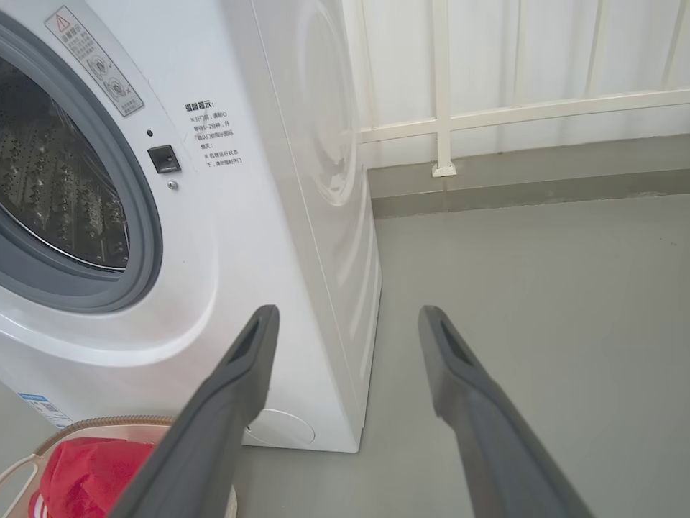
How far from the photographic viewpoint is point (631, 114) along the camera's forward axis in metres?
0.935

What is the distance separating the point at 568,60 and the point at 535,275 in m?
0.544

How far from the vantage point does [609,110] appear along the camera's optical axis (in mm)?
849

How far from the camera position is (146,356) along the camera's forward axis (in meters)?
0.423

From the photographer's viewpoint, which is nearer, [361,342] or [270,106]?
[270,106]

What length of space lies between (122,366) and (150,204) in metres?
0.247

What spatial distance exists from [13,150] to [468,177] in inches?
37.60

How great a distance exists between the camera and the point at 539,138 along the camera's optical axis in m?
1.000

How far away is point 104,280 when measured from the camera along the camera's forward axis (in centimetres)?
43.1

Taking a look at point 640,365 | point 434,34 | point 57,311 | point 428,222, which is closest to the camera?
point 57,311

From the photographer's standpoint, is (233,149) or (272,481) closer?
(233,149)

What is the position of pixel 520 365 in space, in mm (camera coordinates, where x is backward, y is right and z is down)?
(-550, 273, 165)

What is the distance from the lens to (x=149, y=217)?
1.021ft

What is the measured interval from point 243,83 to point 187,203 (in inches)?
4.76

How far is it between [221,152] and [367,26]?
766 millimetres

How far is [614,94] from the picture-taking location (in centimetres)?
84.9

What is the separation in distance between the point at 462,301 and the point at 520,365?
0.564 ft

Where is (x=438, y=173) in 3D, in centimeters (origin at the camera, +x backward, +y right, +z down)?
(-97.2, 25.7, -23.7)

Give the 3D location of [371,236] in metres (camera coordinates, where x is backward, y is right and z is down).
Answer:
(-0.662, 0.051, -0.043)

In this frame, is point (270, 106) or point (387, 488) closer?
point (270, 106)

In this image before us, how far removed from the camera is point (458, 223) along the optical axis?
92.7cm

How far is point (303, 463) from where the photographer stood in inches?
19.22

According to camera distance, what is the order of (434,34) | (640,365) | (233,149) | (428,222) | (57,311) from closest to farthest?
(233,149), (57,311), (640,365), (434,34), (428,222)
